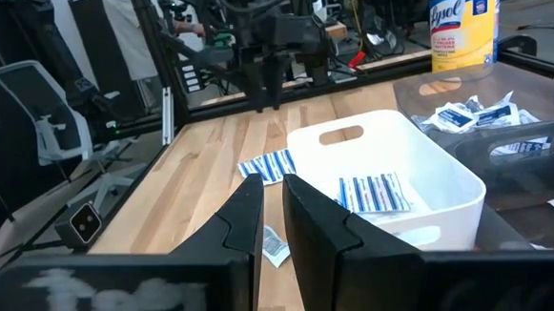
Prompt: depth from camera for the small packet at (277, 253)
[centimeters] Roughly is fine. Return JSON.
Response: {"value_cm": 33}

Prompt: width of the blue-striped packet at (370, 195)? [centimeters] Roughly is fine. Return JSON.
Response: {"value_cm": 7}

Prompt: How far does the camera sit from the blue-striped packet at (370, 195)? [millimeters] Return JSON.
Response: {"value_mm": 342}

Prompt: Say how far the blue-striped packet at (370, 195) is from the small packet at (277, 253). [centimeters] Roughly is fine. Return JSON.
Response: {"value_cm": 12}

